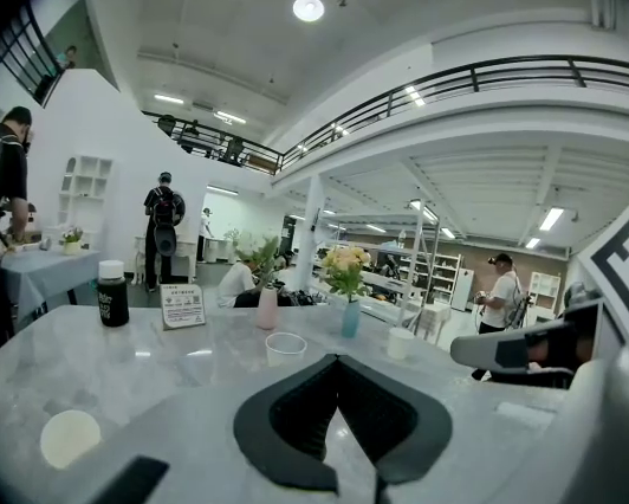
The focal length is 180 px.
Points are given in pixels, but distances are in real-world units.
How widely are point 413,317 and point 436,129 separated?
218.1 centimetres

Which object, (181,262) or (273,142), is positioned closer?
(181,262)

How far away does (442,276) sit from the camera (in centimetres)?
484.3

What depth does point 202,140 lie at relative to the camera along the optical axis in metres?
4.08

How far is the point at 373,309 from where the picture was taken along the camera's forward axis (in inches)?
81.15

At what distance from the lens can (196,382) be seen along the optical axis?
249mm

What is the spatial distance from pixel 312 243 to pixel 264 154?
351.5 cm

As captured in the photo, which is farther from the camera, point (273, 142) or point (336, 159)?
point (273, 142)

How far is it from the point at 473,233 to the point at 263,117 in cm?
811.7

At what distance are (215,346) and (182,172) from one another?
3.64m

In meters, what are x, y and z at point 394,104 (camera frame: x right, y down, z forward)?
(1.149, -2.323, 2.192)

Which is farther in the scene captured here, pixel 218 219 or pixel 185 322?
pixel 218 219

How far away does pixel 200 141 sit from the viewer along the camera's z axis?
408.1 centimetres

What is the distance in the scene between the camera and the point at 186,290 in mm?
447

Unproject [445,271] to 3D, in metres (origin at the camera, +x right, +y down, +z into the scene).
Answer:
(4.171, 0.573, 4.806)

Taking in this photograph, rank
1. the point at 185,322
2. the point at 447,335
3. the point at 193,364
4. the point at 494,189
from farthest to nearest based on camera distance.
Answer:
the point at 447,335
the point at 494,189
the point at 185,322
the point at 193,364

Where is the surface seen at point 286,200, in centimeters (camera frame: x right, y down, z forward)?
(-91.9, -168.2, 580.6)

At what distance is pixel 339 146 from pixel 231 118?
4.84 metres

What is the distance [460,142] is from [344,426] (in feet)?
7.50

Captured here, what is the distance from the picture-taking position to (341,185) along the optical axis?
3.98 metres

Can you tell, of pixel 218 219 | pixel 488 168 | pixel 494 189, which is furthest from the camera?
pixel 218 219

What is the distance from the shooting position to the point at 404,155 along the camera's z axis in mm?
1963

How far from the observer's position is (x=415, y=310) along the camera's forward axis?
200.1 cm
